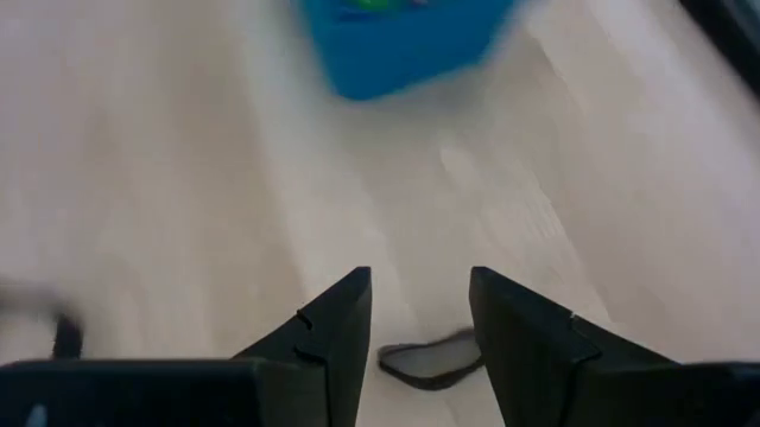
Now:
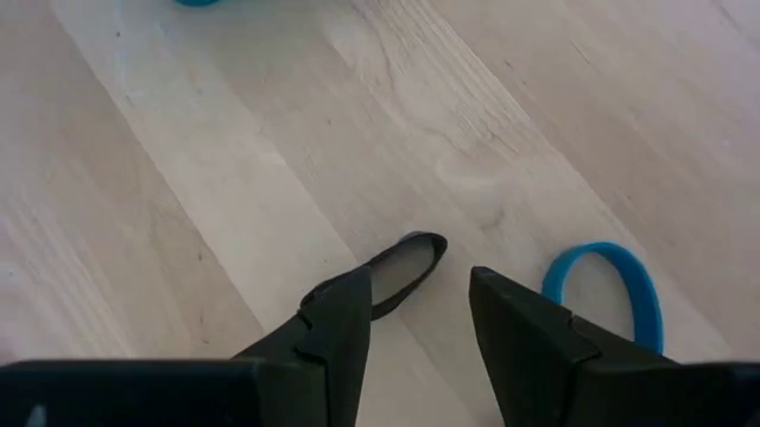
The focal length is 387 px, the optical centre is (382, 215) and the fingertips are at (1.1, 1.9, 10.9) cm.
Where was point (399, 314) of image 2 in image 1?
[446, 398]
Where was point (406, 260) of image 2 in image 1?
[459, 348]
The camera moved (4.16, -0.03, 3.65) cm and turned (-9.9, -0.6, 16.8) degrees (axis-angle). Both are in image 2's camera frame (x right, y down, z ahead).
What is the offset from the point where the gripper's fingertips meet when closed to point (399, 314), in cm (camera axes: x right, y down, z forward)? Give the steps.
Match in image 1: (446, 398)
Lens distortion: small
Without the rotation = (446, 398) rotated by (9.9, 0.6, -16.8) degrees = (484, 298)
Shift in x = 484 − 399 = 85 px
Pixels from centre = 484 − 382 = 102 px
Depth = (focal length × move right − pixels from centre × move ahead) / shift = (387 × 4.16 − 102 × 3.65) / 85 = (1609.92 − 372.3) / 85 = 1237.62 / 85 = 14.6 cm
Right of the camera = (x − centre x) × depth / focal length = (399 − 382) × 14.6 / 387 = 0.6 cm
Down from the camera = (y − centre y) × depth / focal length = (314 − 215) × 14.6 / 387 = 3.7 cm
Offset = (right, down, depth) − fingertips = (0.6, 3.7, 14.6) − (1.1, 1.9, 10.9) = (-0.5, 1.8, 3.7) cm
Between the fingers? no
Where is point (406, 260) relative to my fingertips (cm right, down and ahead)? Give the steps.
Match in image 1: (459, 348)
Lens distortion: small
Without the rotation = (459, 348) rotated by (9.9, 0.6, -16.8) degrees = (485, 251)
Shift in x = 485 − 406 = 79 px
Pixels from centre = 485 − 382 = 103 px
Depth = (focal length × move right − pixels from centre × move ahead) / shift = (387 × 4.16 − 103 × 3.65) / 79 = (1609.92 − 375.95) / 79 = 1233.97 / 79 = 15.6 cm
Right of the camera = (x − centre x) × depth / focal length = (406 − 382) × 15.6 / 387 = 1.0 cm
Down from the camera = (y − centre y) × depth / focal length = (260 − 215) × 15.6 / 387 = 1.8 cm
Offset = (right, down, depth) − fingertips = (1.0, 1.8, 15.6) − (1.1, 1.9, 10.9) = (-0.1, -0.1, 4.7) cm
Between the fingers? no
